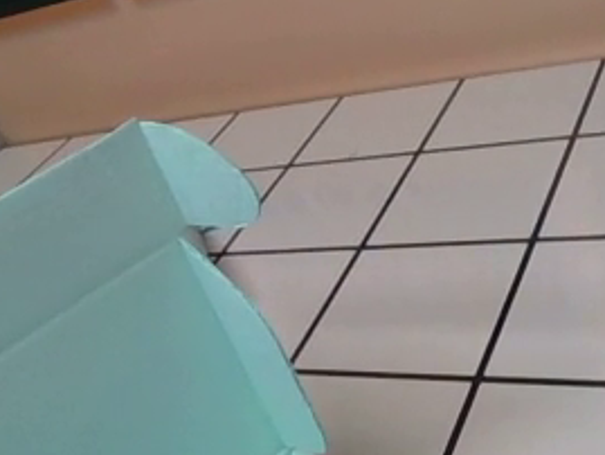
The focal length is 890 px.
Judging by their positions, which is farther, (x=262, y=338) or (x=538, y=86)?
(x=538, y=86)

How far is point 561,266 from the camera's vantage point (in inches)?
16.68

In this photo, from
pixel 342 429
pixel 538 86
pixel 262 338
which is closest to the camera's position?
pixel 262 338

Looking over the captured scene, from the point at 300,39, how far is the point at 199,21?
9.5 cm

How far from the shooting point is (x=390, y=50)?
69.4 cm

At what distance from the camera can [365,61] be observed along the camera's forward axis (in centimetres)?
70.9

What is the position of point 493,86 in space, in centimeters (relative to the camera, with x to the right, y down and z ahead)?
(13.0, -9.5, 61.1)

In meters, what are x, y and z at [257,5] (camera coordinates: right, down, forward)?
(-0.036, -0.177, 0.726)

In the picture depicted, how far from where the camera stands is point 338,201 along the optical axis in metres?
0.557

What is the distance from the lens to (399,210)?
1.715 feet

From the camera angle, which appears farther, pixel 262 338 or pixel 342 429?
pixel 342 429

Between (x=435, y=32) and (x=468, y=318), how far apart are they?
0.316 meters

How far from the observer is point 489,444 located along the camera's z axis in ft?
1.138

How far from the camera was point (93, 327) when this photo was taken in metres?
0.264

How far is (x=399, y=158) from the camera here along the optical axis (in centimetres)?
57.7

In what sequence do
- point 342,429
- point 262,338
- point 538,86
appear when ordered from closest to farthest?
point 262,338 → point 342,429 → point 538,86

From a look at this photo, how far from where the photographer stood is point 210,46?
77.1cm

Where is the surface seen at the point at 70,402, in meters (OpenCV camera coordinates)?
(-0.070, 0.053, 0.267)

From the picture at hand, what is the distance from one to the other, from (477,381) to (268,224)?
22.0 cm

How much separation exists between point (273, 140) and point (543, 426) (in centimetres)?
37.5

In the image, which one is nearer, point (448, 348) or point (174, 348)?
point (174, 348)

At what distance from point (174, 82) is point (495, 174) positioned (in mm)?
384
